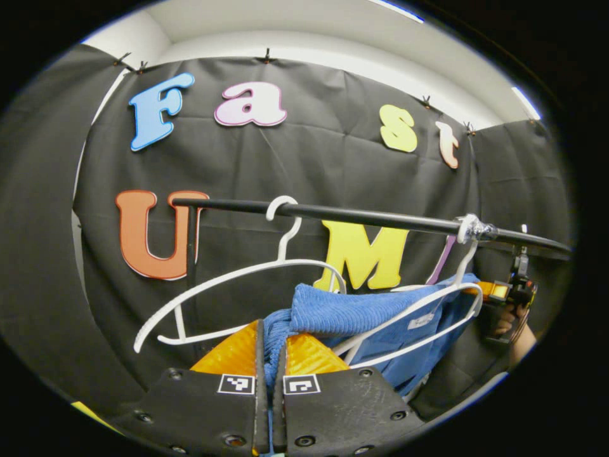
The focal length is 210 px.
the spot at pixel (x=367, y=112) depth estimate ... 58.0cm
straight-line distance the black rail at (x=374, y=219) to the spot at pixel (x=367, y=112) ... 60.5cm
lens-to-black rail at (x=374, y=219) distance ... 20.4cm
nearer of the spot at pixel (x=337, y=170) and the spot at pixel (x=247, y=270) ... The spot at pixel (x=247, y=270)
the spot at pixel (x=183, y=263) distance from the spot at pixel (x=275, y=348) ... 49.0cm
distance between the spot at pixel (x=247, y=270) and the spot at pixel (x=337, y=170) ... 47.3cm
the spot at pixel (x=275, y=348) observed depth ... 9.3cm
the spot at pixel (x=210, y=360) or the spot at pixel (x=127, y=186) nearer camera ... The spot at pixel (x=210, y=360)
